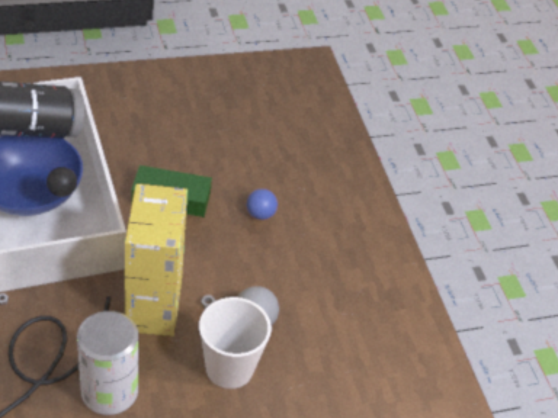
### Which one's further back, the surface at (372, 103) or the ball near (262, 203)? Reply in plain English.
The surface at (372, 103) is farther.

### Checking: how far is the ball near (262, 203) from the surface at (372, 103)? Reply in plain English.
Roughly 1.67m in a straight line.

### What distance is the surface at (223, 64) from the camera at? Reply in plain English.
1.59m or so.

### How far does the surface at (127, 189) lie from the point of view of this shot? Reply in plain English.
Close to 1.39m.

### Let me know the depth of the surface at (255, 357). Reply in plain English.
Approximately 1.14m.

